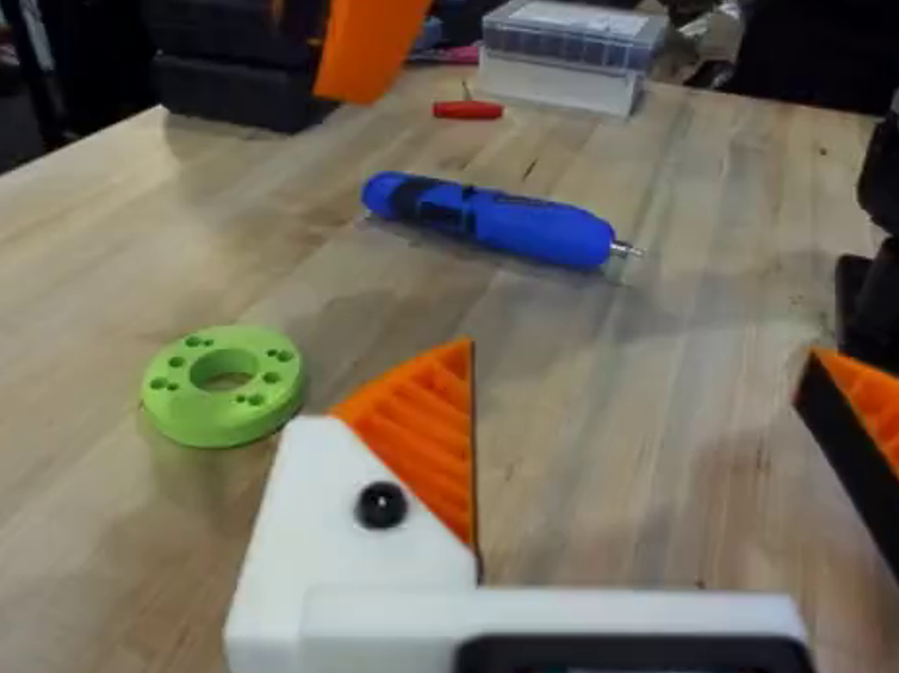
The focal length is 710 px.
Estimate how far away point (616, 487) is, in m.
0.372
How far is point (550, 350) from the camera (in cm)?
46.1
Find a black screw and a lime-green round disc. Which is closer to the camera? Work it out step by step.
Black screw: at (381, 501), depth ≈ 13.3 cm
Lime-green round disc: at (226, 379), depth ≈ 41.9 cm
Depths: 13.3 < 41.9
Closer: black screw
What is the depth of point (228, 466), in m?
0.370
